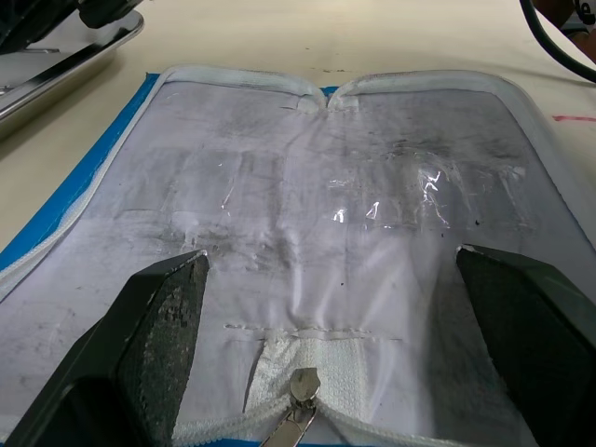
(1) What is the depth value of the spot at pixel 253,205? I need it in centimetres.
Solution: Somewhere near 12.4 cm.
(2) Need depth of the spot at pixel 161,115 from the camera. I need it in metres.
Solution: Around 0.168 m.
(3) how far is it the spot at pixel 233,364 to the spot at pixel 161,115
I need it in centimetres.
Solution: Just about 12.5 cm.
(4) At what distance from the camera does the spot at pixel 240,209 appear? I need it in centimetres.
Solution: Approximately 12.3 cm.
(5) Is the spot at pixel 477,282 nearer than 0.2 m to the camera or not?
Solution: Yes.
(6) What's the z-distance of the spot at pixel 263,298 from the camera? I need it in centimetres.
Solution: The camera is 10.2 cm from the spot at pixel 263,298.
